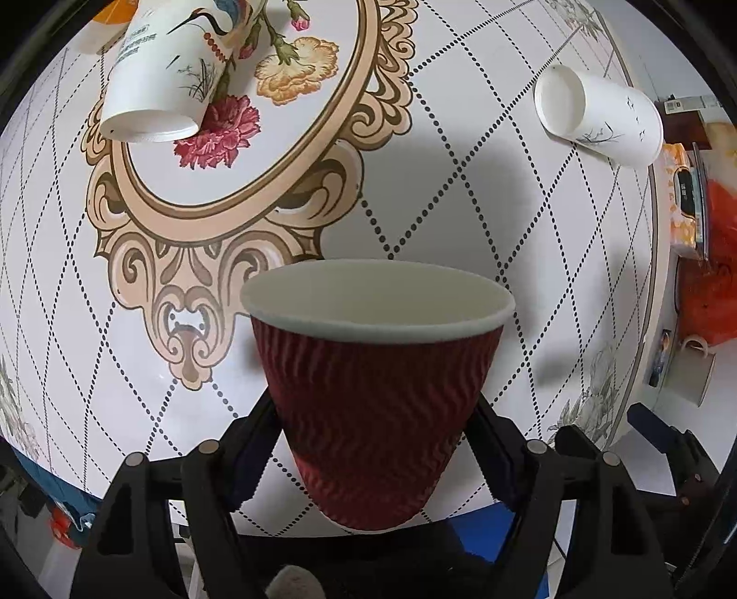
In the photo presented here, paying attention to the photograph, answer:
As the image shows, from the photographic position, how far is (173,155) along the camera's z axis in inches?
4.08

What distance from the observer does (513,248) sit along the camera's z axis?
0.150 m

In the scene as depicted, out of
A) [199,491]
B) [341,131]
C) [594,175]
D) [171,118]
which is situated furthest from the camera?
[594,175]

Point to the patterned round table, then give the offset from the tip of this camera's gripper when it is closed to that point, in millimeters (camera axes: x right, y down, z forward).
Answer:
(460, 184), offset (48, -105, 6)

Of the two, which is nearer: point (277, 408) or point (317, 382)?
point (317, 382)

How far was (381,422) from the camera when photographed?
0.236ft

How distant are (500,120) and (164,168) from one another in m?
0.196

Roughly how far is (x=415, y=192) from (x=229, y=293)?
10.6cm

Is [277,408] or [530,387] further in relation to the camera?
[530,387]

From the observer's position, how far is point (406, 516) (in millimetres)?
96

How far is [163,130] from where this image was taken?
3.53 inches

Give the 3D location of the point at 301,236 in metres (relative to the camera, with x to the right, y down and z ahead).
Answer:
(-0.033, -0.037, 0.128)

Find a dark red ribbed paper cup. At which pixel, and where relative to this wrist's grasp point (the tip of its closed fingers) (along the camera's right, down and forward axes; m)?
(378, 406), offset (0.002, -0.011, -0.061)

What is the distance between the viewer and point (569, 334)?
175 millimetres

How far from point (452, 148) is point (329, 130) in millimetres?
66

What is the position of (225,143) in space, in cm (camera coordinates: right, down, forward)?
(-7.4, -8.6, 10.9)

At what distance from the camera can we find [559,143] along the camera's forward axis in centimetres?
14.2

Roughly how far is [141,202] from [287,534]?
0.248 metres

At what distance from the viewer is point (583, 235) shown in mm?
161
